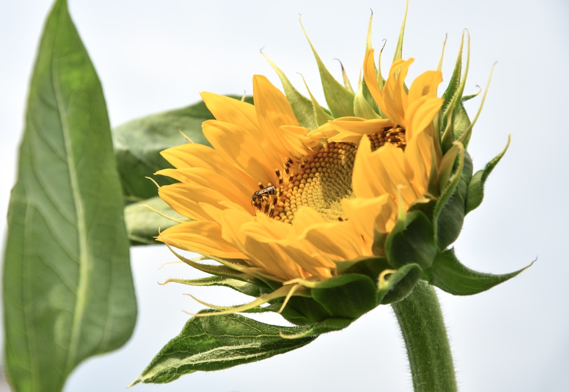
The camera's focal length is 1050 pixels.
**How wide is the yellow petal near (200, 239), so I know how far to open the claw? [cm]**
1.1 centimetres

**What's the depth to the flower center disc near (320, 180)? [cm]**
36.0 centimetres

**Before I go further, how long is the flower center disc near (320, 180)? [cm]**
5.5 centimetres

